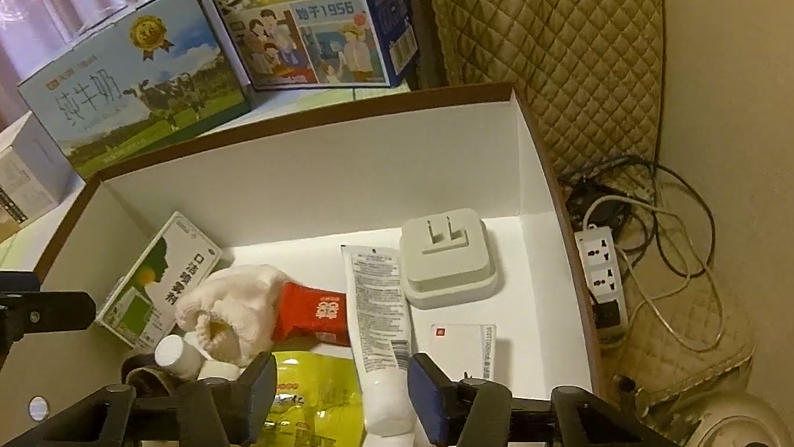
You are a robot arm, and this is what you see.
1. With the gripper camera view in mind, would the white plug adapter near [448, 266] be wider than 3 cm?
yes
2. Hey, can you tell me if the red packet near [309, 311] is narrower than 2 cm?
no
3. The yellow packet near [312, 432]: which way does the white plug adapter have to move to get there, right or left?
left
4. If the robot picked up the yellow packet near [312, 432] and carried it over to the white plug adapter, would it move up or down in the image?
up
